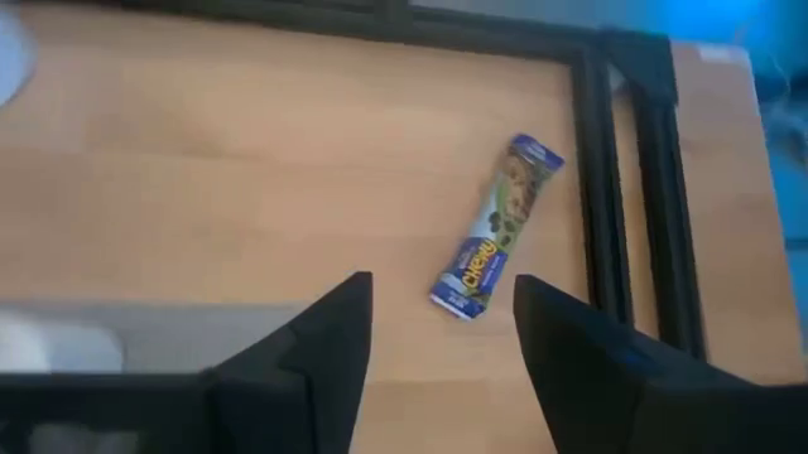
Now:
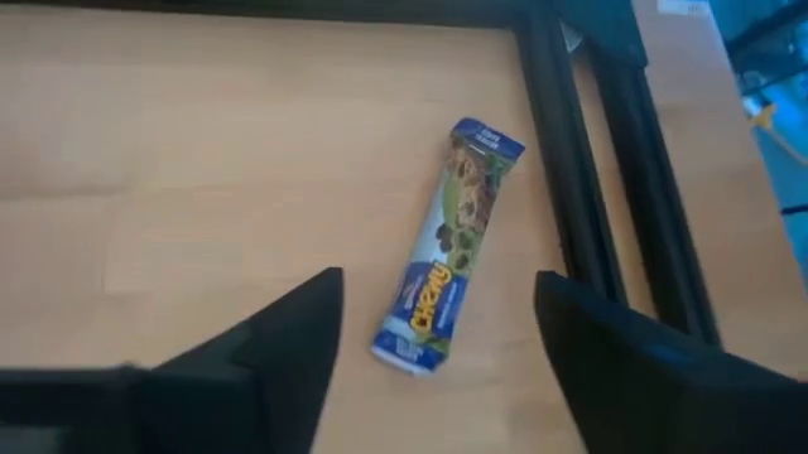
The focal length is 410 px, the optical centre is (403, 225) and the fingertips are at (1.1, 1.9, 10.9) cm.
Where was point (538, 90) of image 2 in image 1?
[583, 116]
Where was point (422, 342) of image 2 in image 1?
[468, 295]
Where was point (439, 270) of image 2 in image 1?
[487, 244]
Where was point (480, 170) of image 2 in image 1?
[527, 175]
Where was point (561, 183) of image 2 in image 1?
[590, 192]
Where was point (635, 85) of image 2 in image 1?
[665, 120]
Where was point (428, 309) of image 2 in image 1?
[476, 271]
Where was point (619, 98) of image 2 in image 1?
[649, 130]
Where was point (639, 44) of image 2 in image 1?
[673, 87]
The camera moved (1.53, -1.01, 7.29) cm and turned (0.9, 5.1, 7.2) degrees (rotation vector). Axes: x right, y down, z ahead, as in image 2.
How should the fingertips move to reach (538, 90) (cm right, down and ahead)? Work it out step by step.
Match in image 1: (583, 116)
Lens distortion: small
Without the rotation = (583, 116) rotated by (-0.9, -5.1, -7.2) degrees = (527, 108)
Shift in y = 108 - 90 = 18 px
Pixels from centre = 108 - 225 = -117 px
Depth = (focal length × move down - pixels from centre × move ahead) / shift = (410 × (-1.01) - (-117) × 7.29) / 18 = (-414.1 - (-852.93)) / 18 = 438.83 / 18 = 24.4 cm
Right of the camera = (x - centre x) × depth / focal length = (538 - 403) × 24.4 / 410 = 8.0 cm
Down from the camera = (y - centre y) × depth / focal length = (90 - 225) × 24.4 / 410 = -8.0 cm
Offset = (right, down, depth) - fingertips = (8.0, -8.0, 24.4) - (1.1, 1.9, 10.9) = (6.9, -9.9, 13.5) cm
Is that point where the fingertips would close? no
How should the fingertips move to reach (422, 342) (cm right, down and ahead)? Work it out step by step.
Match in image 1: (468, 295)
Lens distortion: small
Without the rotation = (468, 295) rotated by (-0.9, -5.1, -7.2) degrees = (440, 294)
Shift in y = 294 - 342 = -48 px
Pixels from centre = 294 - 225 = 69 px
Depth = (focal length × move down - pixels from centre × move ahead) / shift = (410 × (-1.01) - 69 × 7.29) / (-48) = (-414.1 - 503.01) / (-48) = -917.11 / (-48) = 19.1 cm
Right of the camera = (x - centre x) × depth / focal length = (422 - 403) × 19.1 / 410 = 0.9 cm
Down from the camera = (y - centre y) × depth / focal length = (342 - 225) × 19.1 / 410 = 5.5 cm
Offset = (right, down, depth) - fingertips = (0.9, 5.5, 19.1) - (1.1, 1.9, 10.9) = (-0.2, 3.6, 8.2) cm
Is that point where the fingertips would close? no
